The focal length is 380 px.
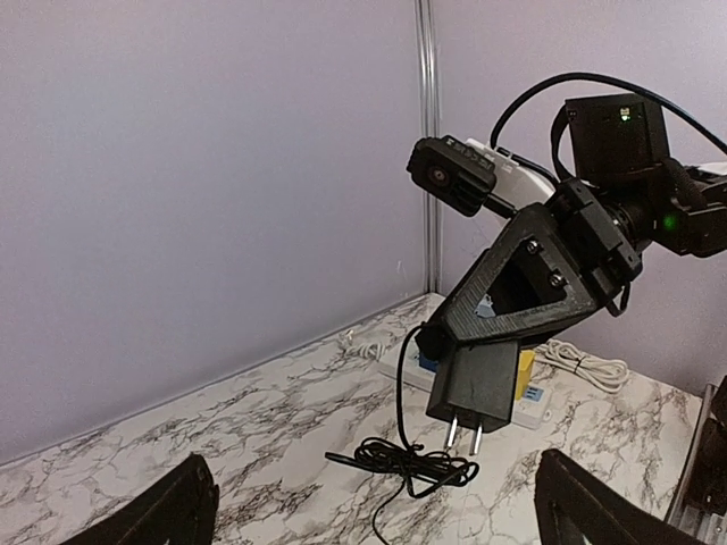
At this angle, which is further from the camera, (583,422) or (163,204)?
(163,204)

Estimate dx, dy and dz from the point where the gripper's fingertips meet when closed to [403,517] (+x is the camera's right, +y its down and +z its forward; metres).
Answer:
(0.039, 0.232, 0.308)

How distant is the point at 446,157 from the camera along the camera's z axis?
8.52 inches

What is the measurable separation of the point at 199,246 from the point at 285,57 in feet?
1.262

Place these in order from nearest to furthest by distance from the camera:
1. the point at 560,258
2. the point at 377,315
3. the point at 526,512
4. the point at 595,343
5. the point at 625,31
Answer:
the point at 560,258
the point at 526,512
the point at 625,31
the point at 595,343
the point at 377,315

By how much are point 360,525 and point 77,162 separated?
0.646 metres

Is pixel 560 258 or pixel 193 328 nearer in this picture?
pixel 560 258

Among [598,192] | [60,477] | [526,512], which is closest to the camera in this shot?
[598,192]

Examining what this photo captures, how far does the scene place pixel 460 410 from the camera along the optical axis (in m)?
0.159

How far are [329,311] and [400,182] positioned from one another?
0.342 meters

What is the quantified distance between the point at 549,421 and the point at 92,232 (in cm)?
77.8

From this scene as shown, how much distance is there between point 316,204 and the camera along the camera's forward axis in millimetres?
756

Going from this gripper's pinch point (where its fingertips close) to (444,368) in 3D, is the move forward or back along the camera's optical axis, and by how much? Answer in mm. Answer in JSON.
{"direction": "forward", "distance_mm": 79}

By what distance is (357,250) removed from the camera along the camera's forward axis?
85.0cm

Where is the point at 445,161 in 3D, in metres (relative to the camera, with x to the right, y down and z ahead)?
(0.045, -0.070, 0.219)

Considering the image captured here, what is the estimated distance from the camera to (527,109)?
69.3cm

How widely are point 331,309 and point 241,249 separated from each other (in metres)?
0.256

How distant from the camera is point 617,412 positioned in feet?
1.692

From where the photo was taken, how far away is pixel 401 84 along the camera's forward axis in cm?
80.9

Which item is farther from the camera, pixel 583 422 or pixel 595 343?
pixel 595 343

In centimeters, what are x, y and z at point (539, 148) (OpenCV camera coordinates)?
(34.4, -27.0, 70.4)

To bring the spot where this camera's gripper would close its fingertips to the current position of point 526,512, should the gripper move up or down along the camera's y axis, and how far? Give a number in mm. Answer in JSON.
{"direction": "down", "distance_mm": 232}

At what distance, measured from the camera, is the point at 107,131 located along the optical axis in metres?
0.471

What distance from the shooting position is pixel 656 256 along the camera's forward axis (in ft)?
1.869

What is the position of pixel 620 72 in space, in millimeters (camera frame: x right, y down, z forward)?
(447, -372, 516)

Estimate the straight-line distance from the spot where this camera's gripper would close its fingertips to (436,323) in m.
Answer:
0.101

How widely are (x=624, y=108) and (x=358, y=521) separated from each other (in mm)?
485
